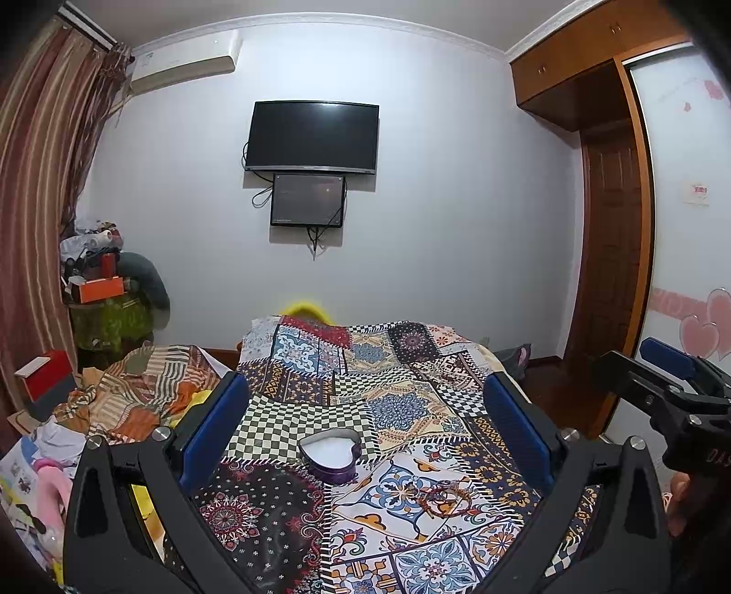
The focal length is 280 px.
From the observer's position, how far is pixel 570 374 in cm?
174.6

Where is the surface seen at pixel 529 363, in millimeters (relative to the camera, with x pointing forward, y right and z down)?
(1957, 1324, 555)

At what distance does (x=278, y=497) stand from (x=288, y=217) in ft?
4.448

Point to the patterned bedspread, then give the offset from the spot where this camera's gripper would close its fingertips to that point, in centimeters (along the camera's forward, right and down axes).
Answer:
(365,397), offset (46.0, -0.2, 19.2)

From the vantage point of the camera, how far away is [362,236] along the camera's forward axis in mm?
1570

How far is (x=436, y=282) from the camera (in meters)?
1.693

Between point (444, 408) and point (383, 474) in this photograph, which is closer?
point (383, 474)

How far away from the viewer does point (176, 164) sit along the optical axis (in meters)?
1.296

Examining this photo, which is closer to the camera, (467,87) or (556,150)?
(467,87)

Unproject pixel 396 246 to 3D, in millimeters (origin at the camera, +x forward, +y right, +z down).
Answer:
(1611, 173, -276)

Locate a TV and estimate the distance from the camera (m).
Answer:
(313, 136), 1.348 m

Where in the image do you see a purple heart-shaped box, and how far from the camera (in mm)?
(329, 457), 368 mm

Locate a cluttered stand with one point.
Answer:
[105,301]

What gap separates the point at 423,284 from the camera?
1.684 metres

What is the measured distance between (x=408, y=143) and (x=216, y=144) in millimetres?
1156

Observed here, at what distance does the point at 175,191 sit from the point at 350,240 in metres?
1.139

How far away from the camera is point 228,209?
55.91 inches

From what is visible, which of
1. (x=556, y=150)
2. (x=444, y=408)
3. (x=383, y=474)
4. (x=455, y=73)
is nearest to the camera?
(x=383, y=474)

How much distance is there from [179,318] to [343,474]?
162.7cm

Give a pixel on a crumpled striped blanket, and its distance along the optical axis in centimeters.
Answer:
(136,392), 68.7 centimeters

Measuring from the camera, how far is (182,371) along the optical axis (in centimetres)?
87.4

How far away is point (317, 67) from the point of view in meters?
1.301
